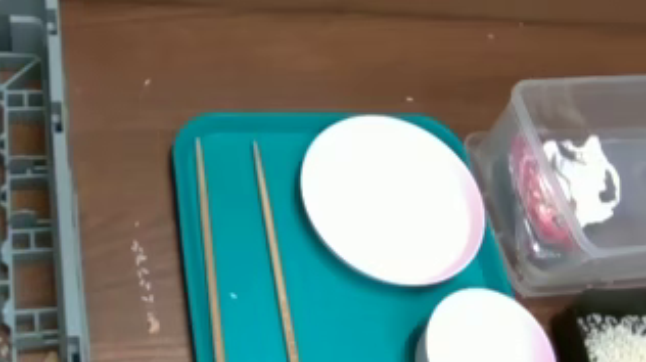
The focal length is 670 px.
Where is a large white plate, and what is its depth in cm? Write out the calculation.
Position in the image: (387, 185)
Edges: (305, 157), (478, 244)
Apparent size = sqrt((478 - 305)^2 + (244 - 157)^2) = 194 px
Real size: about 18.5 cm
Depth = focal length * real size / apparent size = 670 * 18.5 / 194 = 63.9 cm
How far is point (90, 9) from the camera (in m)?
0.680
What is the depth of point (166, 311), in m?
0.556
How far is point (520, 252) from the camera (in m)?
0.630
